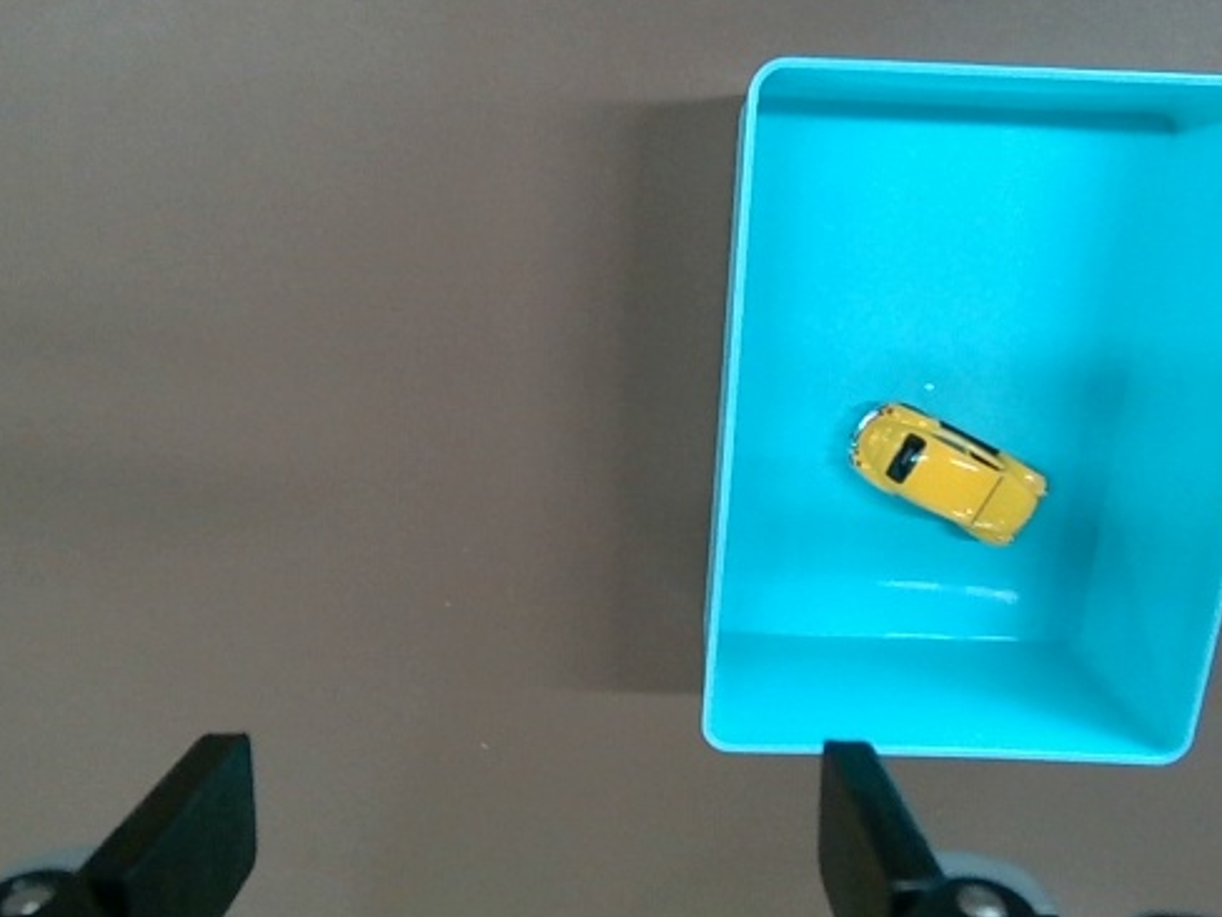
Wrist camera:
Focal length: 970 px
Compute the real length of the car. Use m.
about 0.098 m
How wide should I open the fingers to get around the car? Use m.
about 0.045 m
